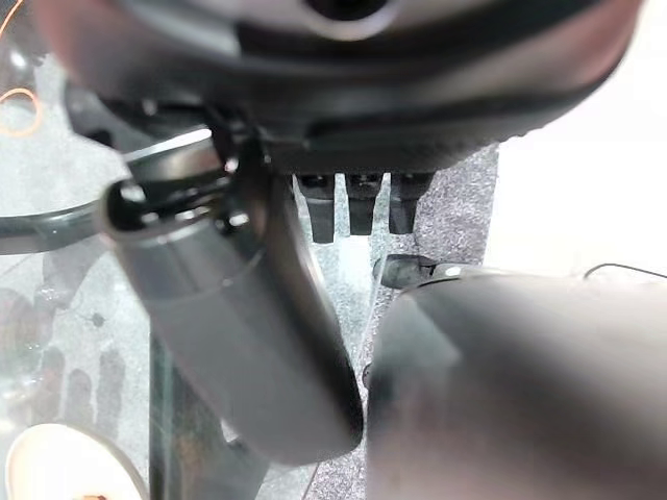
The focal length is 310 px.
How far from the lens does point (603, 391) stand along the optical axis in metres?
0.062

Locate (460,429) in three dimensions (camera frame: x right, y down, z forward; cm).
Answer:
(3.0, 3.9, 7.2)

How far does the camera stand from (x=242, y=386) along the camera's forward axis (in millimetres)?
67

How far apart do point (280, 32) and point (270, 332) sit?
5.1cm

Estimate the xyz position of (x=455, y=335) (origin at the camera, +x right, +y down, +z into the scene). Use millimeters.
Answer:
(38, 23, 93)

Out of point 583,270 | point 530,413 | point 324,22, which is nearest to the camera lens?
point 324,22

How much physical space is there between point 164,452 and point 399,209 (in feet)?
1.161

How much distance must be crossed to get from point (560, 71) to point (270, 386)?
79mm

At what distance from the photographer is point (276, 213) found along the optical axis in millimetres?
61

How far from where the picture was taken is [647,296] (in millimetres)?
102

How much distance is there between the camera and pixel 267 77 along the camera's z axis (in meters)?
0.048

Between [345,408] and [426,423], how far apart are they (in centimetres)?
2.1

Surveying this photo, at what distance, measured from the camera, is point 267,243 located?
6.0 centimetres

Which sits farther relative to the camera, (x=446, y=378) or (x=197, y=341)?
(x=446, y=378)

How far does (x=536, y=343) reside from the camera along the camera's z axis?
0.081 metres

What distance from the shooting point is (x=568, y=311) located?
3.72 inches

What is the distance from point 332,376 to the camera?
79 mm

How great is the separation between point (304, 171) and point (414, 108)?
0.029 metres

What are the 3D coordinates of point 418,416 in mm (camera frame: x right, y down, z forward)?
(24, 41, 83)

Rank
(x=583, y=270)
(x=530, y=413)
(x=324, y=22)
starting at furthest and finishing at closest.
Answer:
(x=583, y=270), (x=530, y=413), (x=324, y=22)

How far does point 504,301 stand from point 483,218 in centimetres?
52.4

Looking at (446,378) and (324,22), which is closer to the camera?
(324,22)

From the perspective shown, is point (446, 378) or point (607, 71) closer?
point (607, 71)
